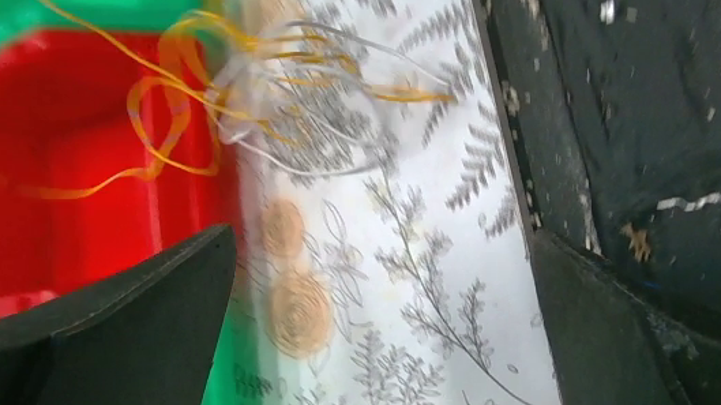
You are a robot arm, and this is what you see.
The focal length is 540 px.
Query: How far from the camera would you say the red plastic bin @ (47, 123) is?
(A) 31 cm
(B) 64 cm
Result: (A) 31 cm
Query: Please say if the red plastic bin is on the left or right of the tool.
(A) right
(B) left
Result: (B) left
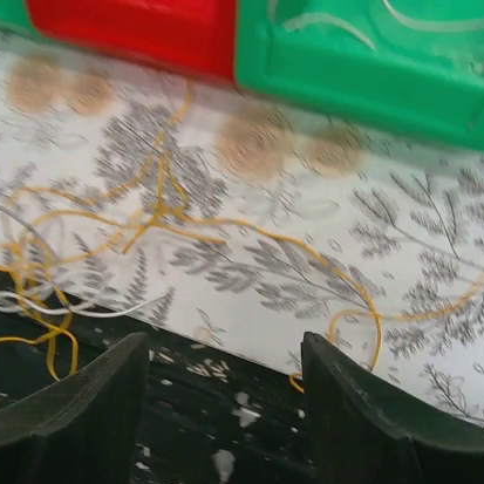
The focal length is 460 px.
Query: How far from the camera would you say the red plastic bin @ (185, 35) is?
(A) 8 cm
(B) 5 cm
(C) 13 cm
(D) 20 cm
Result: (D) 20 cm
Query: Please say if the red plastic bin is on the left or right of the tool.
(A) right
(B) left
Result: (B) left
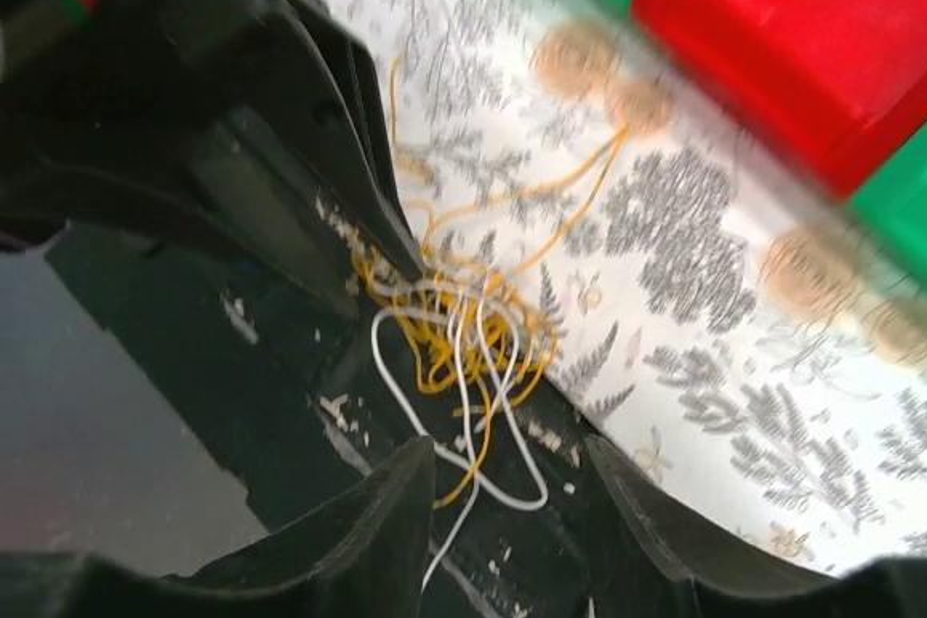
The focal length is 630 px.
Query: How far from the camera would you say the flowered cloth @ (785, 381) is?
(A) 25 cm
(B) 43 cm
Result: (A) 25 cm
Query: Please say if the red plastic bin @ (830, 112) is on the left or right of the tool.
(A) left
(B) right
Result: (B) right
